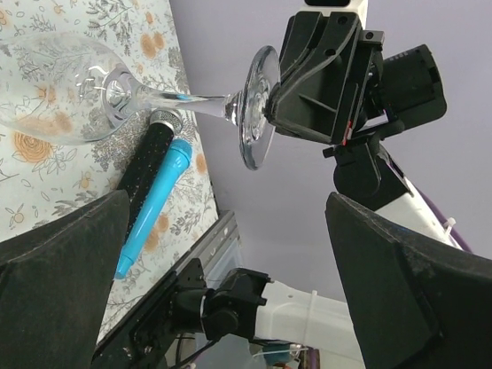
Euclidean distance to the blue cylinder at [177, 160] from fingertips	38 centimeters
